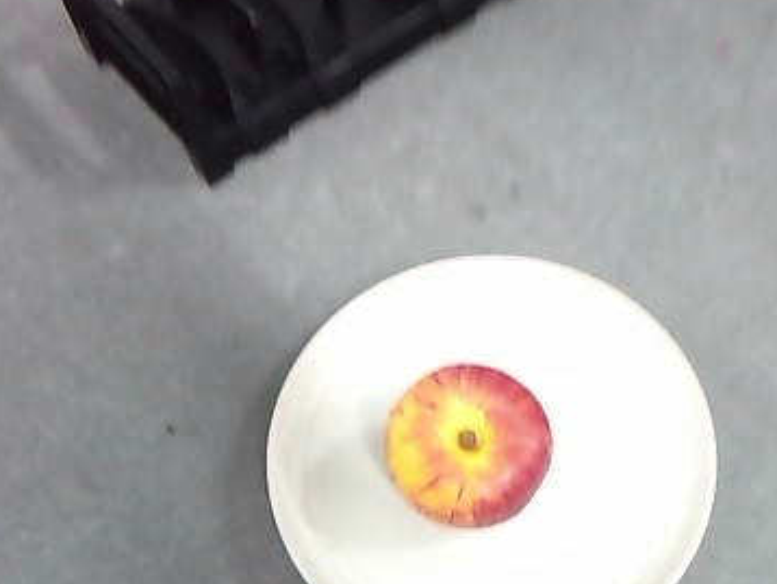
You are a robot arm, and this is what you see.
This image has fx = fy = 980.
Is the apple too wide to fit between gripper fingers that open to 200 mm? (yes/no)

no

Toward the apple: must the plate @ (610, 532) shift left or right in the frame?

left

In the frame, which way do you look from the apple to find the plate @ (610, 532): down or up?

down

